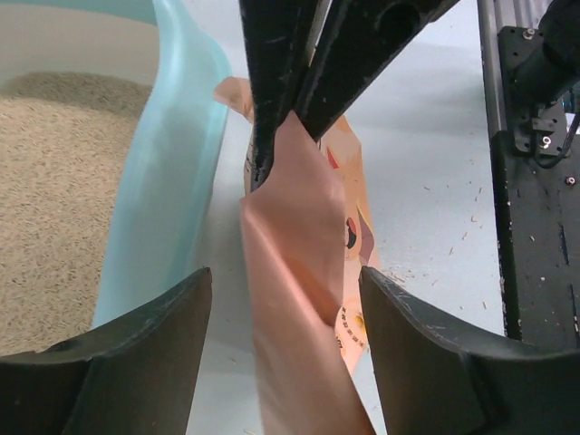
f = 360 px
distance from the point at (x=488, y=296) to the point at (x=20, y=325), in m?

0.481

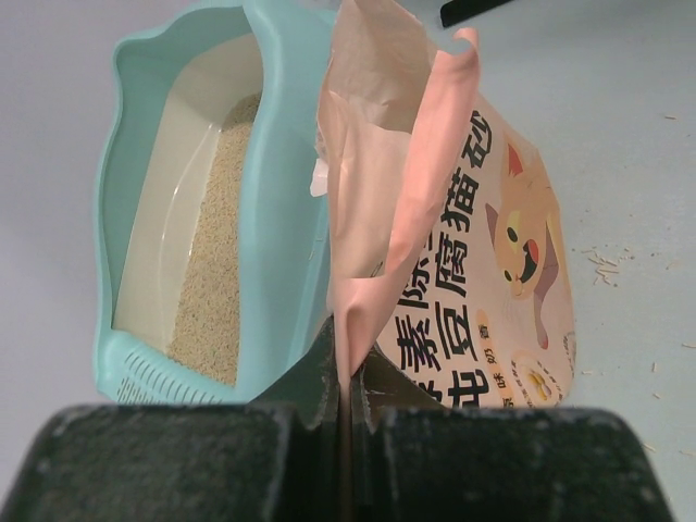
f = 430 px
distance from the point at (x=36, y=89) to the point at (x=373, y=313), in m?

0.591

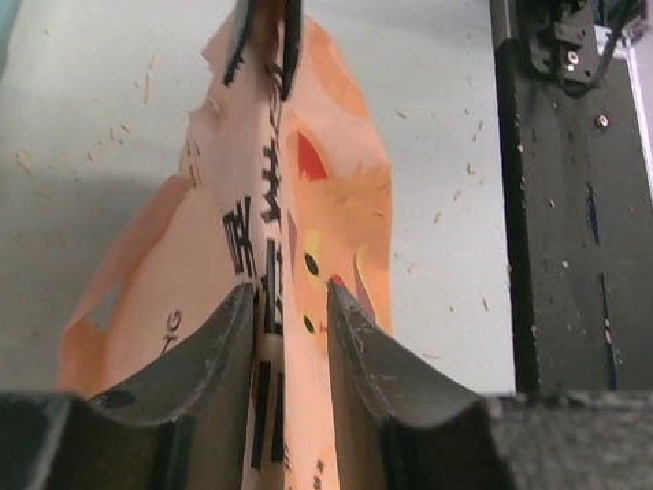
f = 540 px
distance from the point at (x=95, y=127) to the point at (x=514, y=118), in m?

0.304

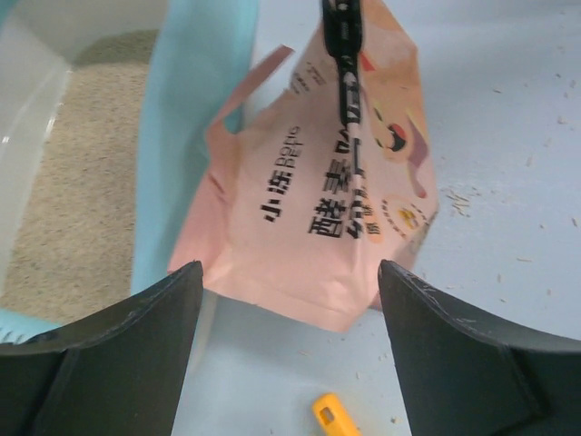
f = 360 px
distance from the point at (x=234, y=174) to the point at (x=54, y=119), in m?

0.368

